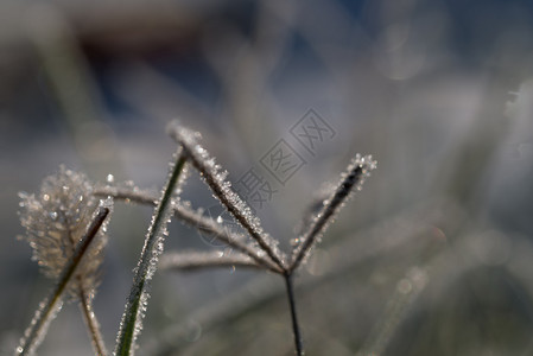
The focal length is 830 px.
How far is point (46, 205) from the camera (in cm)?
14.0
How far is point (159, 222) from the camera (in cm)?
13.0
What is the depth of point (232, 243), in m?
0.152
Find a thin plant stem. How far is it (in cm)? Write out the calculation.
Pixel: (191, 221)
Edge pixels: (101, 188), (281, 271)
Size in the image = √((281 - 101)² + (271 - 188)²) = 198 px
Actual size ≈ 3.6 cm
Depth = focal length · actual size / size in the image = 830 · 3.6 / 198 = 15.1 cm
